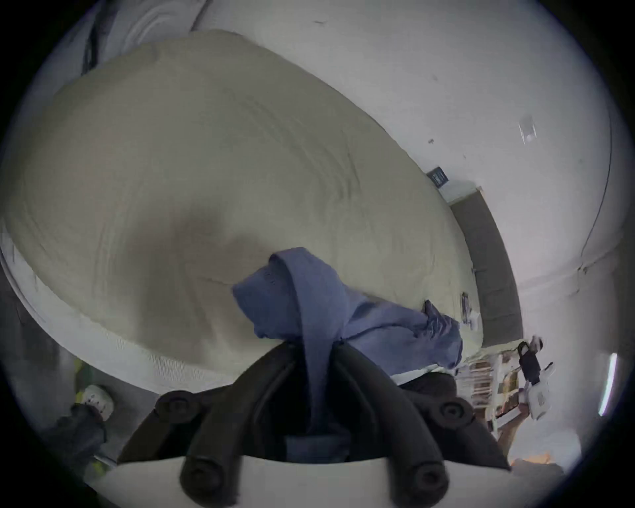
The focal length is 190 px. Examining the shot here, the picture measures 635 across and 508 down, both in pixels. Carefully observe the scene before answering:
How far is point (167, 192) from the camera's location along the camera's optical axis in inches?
6.82

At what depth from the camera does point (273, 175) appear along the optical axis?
0.901 feet

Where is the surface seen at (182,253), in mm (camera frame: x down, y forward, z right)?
(-2, 170, -148)

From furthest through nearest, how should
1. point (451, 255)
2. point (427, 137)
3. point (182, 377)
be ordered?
1. point (427, 137)
2. point (451, 255)
3. point (182, 377)

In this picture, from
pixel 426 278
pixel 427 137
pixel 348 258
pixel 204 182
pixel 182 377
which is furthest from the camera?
pixel 427 137

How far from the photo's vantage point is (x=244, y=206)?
0.231 metres

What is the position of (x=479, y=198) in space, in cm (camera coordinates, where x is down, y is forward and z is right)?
(-43.1, 104.9, 124.2)

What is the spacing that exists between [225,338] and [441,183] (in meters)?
1.613

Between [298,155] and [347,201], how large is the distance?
133 mm

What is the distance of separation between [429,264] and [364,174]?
34.8 cm

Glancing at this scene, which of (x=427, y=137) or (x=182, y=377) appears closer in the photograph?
(x=182, y=377)

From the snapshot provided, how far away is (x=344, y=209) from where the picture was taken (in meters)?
0.352

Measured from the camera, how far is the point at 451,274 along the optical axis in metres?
0.682

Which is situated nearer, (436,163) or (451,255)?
(451,255)

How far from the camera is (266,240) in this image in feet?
0.772

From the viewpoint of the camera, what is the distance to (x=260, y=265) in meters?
0.220

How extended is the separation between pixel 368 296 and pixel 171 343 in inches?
11.57

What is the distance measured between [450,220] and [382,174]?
840 millimetres

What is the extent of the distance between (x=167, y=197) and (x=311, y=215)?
0.691 feet

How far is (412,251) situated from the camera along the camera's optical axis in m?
0.482

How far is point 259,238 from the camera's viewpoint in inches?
9.09

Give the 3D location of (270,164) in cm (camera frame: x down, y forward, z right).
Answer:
(-14.8, 27.8, -7.7)

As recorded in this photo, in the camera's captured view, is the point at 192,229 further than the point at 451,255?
No
